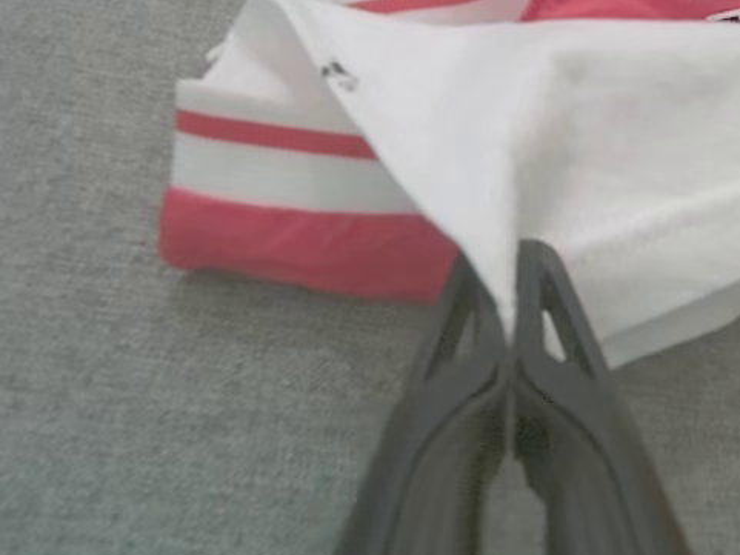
**Question:** depth of the point at (554, 11)
**Answer:** 19.2 centimetres.

**Question:** Say whether the point at (726, 420) is located less than 7 centimetres from the camera that shot this. (Y/N)
**Answer:** N.

**Question:** Range to the point at (5, 365)?
**Answer:** 12.6 centimetres.

**Question:** Judge whether the point at (682, 129) lies more than 20 centimetres away from the camera. (Y/N)
**Answer:** N.

**Question:** Give an estimate of the distance between the point at (288, 426) and the point at (171, 472).
**Answer:** 1.8 centimetres.

**Question:** Estimate the camera's range to the point at (171, 472).
**Answer:** 11.9 centimetres.

**Question:** What's the depth of the point at (257, 68) in this frame?
**Answer:** 13.0 centimetres.

**Question:** More than 5.3 centimetres between the camera and the point at (288, 426)? (Y/N)
**Answer:** Y.

